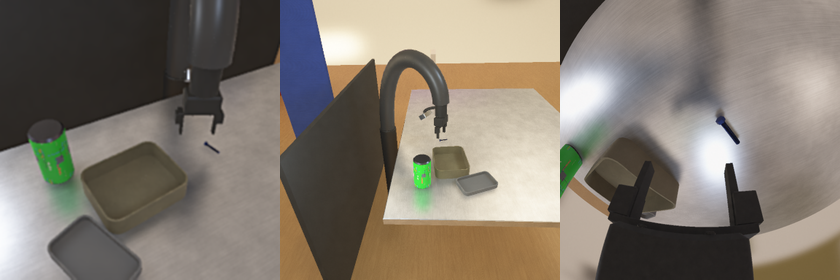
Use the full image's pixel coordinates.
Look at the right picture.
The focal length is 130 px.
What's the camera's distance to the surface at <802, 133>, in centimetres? It's about 14.3cm away.
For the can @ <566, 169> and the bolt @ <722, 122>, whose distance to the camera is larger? That's the can.
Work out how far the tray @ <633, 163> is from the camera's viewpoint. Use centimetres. Looks like 14.9cm.
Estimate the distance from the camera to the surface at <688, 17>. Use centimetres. 7.8cm from the camera.
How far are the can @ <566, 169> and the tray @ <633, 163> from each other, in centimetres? Best guess: 18.5cm.
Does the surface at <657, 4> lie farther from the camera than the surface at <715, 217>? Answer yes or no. No
